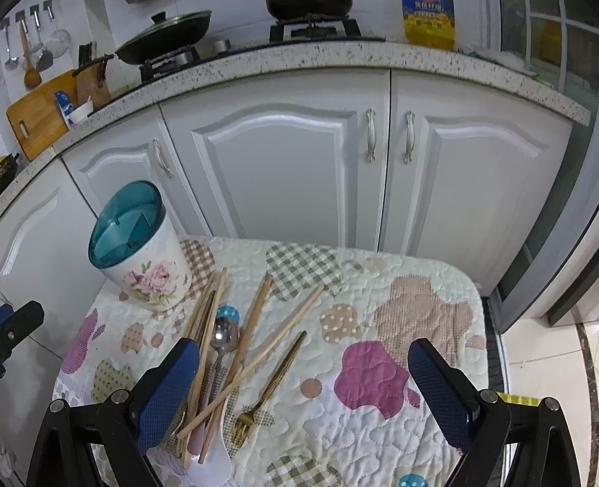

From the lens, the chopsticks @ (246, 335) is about 10.5 inches away.
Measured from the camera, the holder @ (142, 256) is 9.6 inches away.
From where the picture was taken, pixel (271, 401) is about 8.6 inches away.
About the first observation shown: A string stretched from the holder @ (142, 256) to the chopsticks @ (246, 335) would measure 5.7 inches.
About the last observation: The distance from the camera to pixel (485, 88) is 11.9 inches.
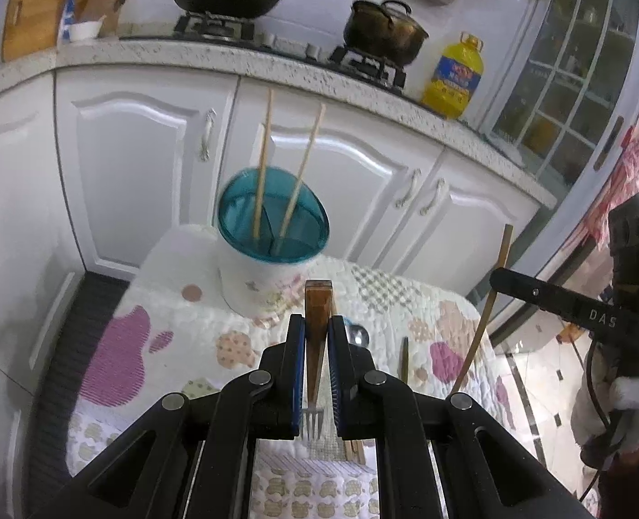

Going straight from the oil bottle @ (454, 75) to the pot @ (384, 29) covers 15.7 inches.
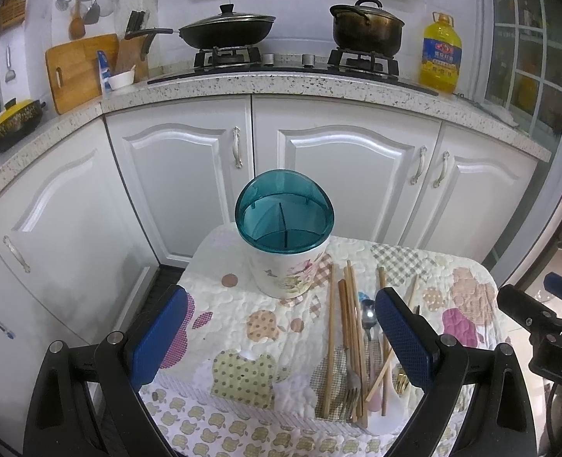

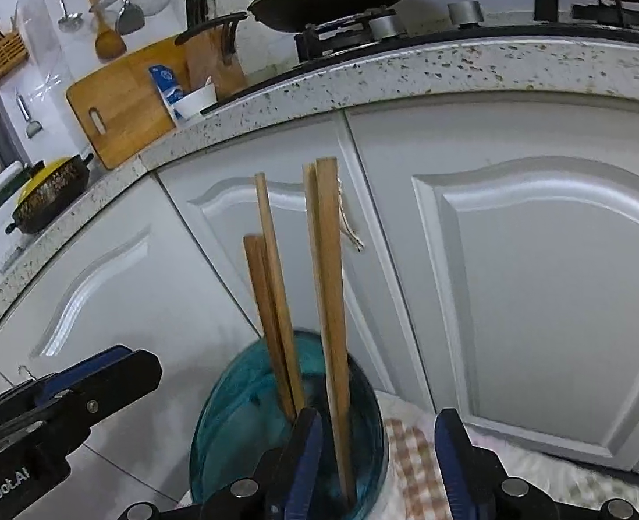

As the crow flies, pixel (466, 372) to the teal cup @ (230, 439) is 16.9 inches.
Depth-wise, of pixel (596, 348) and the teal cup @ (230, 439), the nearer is the teal cup @ (230, 439).
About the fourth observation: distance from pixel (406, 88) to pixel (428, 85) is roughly 0.8 inches
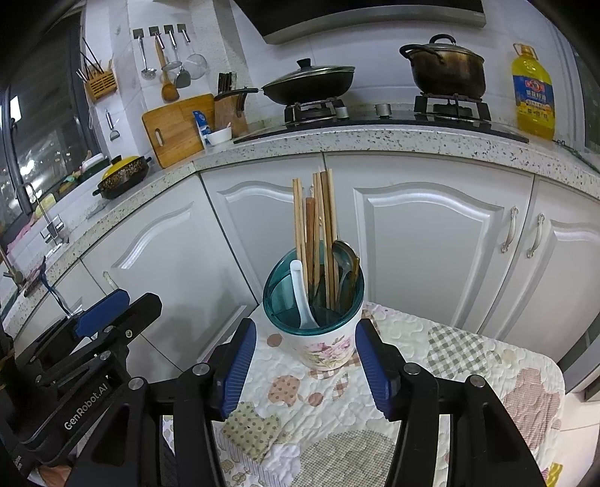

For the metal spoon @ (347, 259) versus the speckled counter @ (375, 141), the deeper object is the speckled counter.
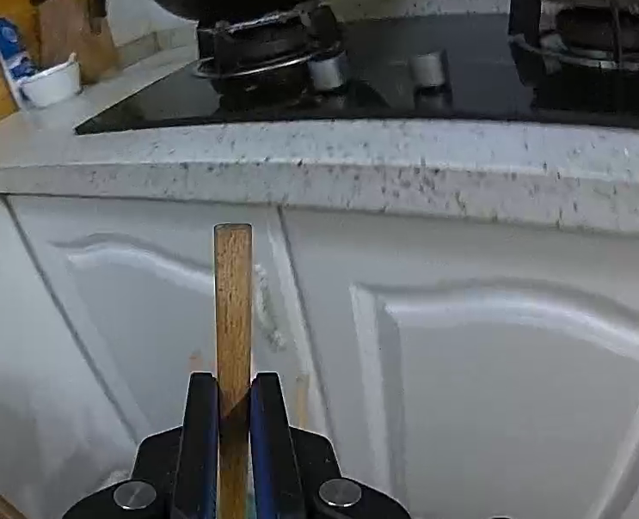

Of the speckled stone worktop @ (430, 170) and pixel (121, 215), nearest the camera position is the speckled stone worktop @ (430, 170).
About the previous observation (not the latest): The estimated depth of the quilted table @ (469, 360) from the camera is 9.7 inches.
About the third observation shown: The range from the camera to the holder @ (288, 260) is 10.2 inches.
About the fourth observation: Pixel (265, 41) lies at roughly 37.5 inches from the camera.
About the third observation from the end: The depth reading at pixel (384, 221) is 16.5 inches.
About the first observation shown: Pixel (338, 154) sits 18.7 inches from the camera.
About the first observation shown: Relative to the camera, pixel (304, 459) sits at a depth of 6.8 inches.
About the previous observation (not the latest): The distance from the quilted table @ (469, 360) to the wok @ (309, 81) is 29.2 inches.
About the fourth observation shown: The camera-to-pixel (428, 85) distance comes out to 10.2 inches.
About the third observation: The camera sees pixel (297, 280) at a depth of 11.7 inches.
